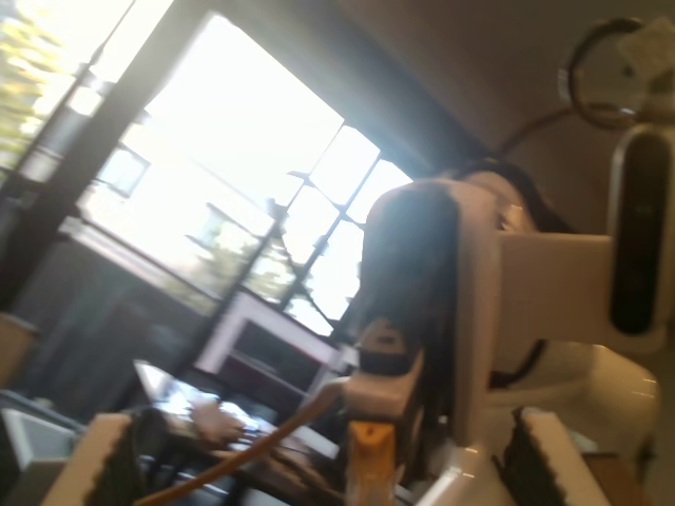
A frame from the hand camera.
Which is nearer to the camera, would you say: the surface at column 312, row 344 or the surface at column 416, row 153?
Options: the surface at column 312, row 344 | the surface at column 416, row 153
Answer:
the surface at column 312, row 344
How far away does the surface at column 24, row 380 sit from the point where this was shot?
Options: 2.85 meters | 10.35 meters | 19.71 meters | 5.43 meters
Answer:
2.85 meters
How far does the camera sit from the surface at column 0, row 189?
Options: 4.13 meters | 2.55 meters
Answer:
2.55 meters
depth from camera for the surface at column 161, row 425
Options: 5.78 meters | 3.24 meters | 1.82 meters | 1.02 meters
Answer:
1.82 meters
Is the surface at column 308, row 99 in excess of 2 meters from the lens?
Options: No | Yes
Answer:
Yes
